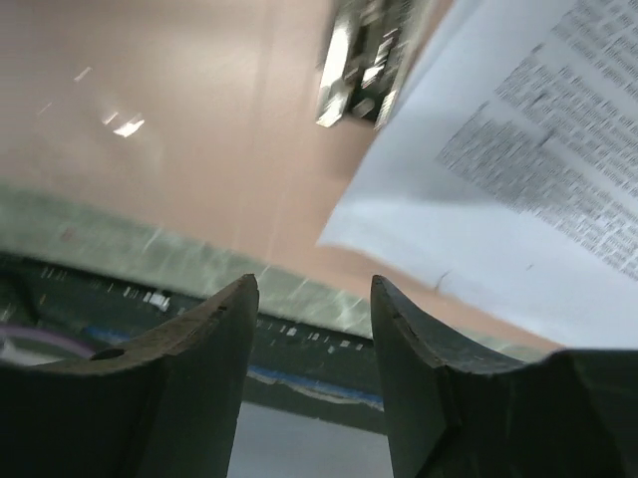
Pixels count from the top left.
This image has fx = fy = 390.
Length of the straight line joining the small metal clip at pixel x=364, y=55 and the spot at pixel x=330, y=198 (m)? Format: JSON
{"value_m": 0.071}
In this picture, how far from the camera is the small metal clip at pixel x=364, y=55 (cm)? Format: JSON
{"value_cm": 15.4}
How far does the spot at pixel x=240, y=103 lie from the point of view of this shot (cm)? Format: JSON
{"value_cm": 17.6}
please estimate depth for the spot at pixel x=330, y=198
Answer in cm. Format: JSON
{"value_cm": 20.0}
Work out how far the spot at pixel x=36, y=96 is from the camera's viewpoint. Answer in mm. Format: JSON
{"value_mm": 194}
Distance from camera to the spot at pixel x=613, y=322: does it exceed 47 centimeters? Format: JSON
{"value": false}
